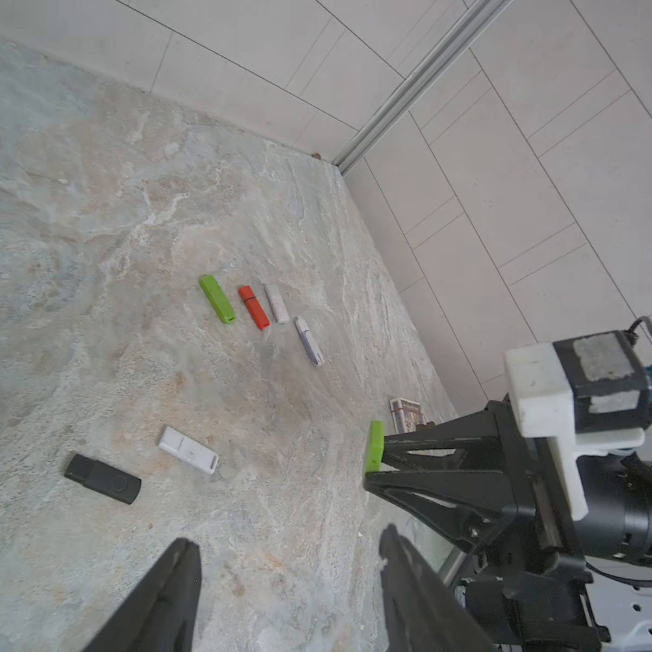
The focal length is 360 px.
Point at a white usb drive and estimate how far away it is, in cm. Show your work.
Position in the image: (186, 449)
Opposite edges: (162, 436), (216, 464)
Size in pixels = sqrt((216 - 162)^2 + (464 - 436)^2) = 61 px
Actual size ≈ 5.5 cm
Depth = focal length * actual size / size in pixels = 360 * 5.5 / 61 = 32.5 cm
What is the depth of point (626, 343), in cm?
15.5
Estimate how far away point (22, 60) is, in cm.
36.9
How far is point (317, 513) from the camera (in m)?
0.391
